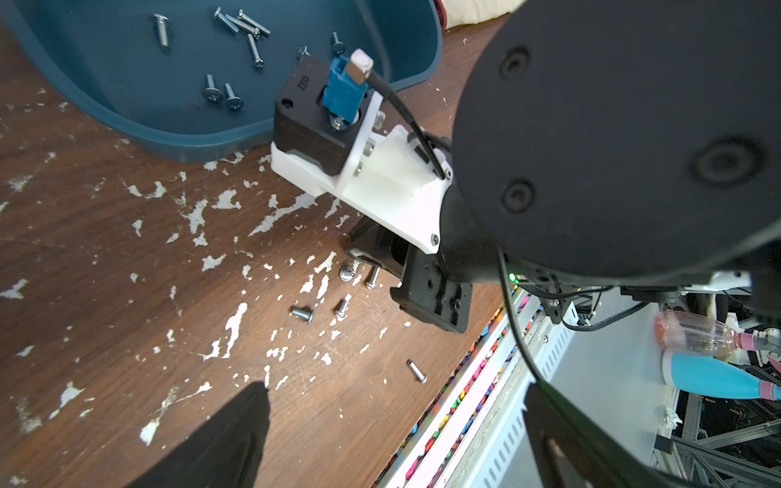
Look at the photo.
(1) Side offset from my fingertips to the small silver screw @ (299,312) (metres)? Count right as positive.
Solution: -0.071
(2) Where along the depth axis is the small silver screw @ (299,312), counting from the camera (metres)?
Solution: 0.206
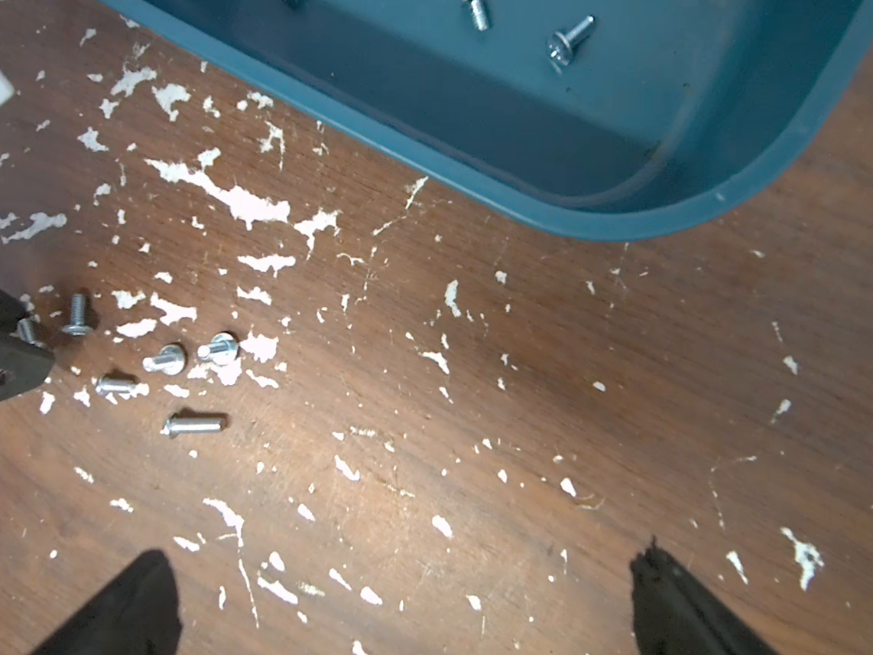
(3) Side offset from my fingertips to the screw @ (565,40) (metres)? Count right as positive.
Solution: +0.056
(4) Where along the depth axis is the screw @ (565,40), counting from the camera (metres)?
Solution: 0.176
